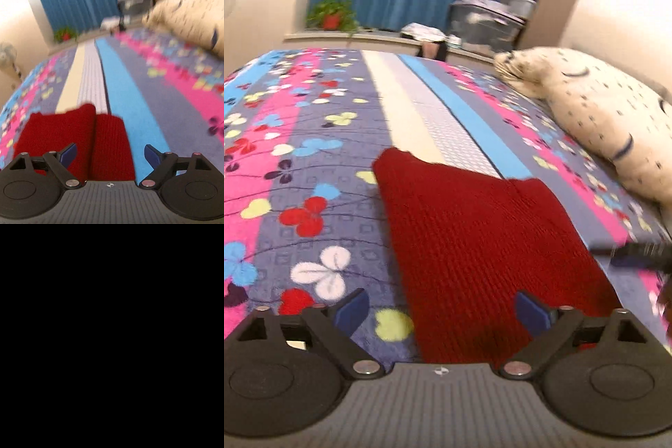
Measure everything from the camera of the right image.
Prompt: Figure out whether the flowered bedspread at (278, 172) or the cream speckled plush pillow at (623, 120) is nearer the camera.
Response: The nearer one is the flowered bedspread.

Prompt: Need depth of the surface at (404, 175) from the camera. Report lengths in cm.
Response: 28.2 cm.

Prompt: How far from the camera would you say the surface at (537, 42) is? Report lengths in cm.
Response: Roughly 174.4 cm.

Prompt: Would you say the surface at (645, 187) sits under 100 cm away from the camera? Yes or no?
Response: Yes.

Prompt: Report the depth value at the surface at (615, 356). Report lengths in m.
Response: The surface at (615, 356) sits about 0.056 m away.

